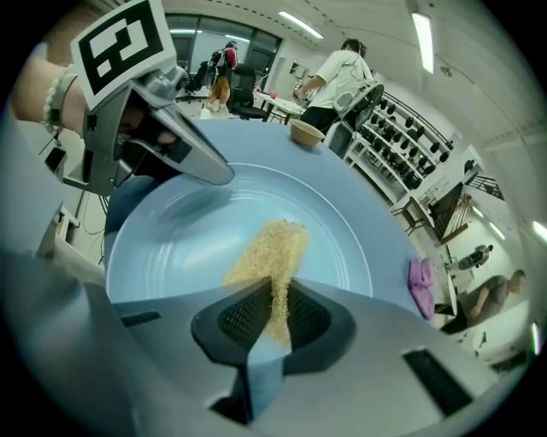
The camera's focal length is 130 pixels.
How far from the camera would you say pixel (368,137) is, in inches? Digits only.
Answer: 91.7
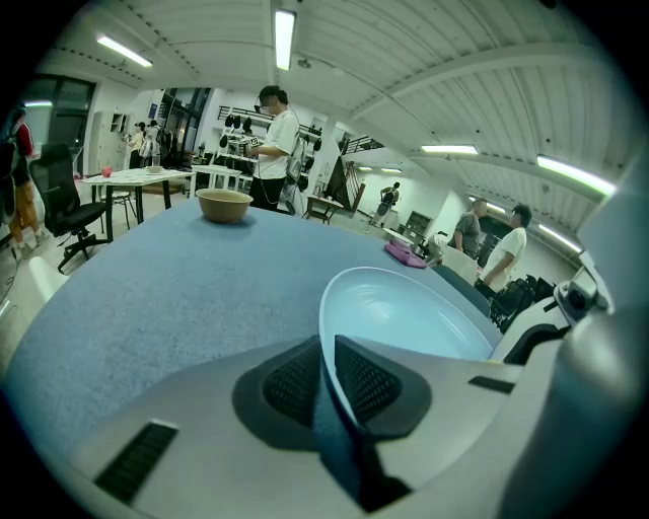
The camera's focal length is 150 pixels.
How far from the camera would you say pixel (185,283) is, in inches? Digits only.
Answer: 4.8
